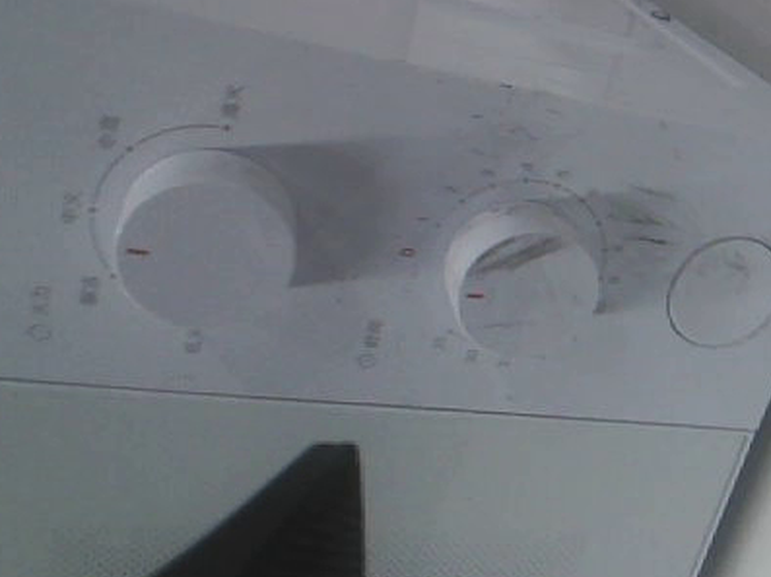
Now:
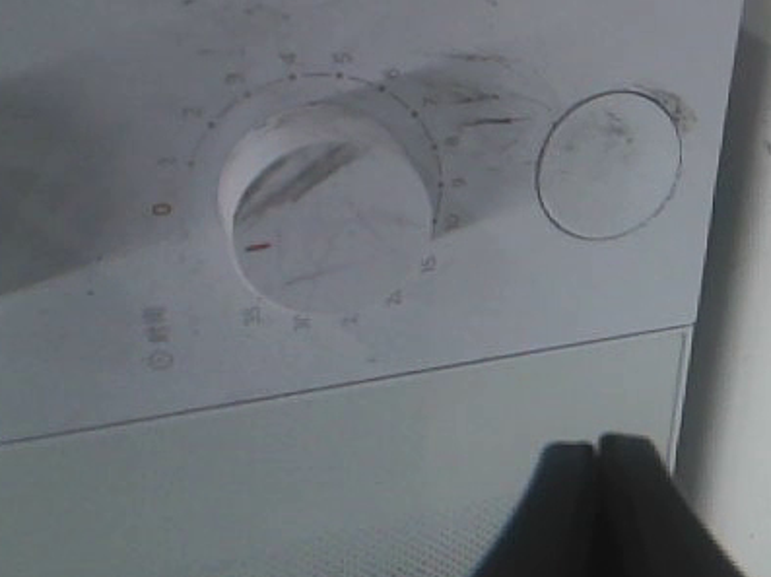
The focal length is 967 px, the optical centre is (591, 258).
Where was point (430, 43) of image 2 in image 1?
[625, 176]
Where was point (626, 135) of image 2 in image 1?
[744, 271]
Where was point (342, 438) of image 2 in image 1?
[469, 454]
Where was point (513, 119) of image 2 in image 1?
[666, 242]
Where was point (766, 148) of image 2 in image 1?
out of view
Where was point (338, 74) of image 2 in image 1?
[556, 184]
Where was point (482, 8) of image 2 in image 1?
[668, 159]
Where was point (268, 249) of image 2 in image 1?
[481, 299]
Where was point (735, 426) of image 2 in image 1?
[766, 524]
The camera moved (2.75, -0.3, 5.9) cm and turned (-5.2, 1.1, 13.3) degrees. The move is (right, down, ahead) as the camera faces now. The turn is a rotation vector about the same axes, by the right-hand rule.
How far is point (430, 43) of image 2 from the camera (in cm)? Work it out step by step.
Same point in image 1: (625, 176)
Lens distortion: small
Corrected for the turn = (625, 176) rotated by (5.2, -1.1, -13.3) degrees = (577, 84)
Parallax in x = 577 - 430 = 147 px
Pixels from centre = 577 - 591 = -14 px
Depth = (focal length × move right - pixels from centre × move ahead) / parallax = (967 × 2.75 - (-14) × 5.9) / 147 = (2659.25 - (-82.6)) / 147 = 2741.85 / 147 = 18.7 cm
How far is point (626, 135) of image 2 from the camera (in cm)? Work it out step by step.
Same point in image 1: (744, 271)
Lens distortion: small
Corrected for the turn = (744, 271) rotated by (5.2, -1.1, -13.3) degrees = (715, 150)
Parallax in x = 715 - 626 = 89 px
Pixels from centre = 715 - 591 = 124 px
Depth = (focal length × move right - pixels from centre × move ahead) / parallax = (967 × 2.75 - 124 × 5.9) / 89 = (2659.25 - 731.6) / 89 = 1927.65 / 89 = 21.7 cm
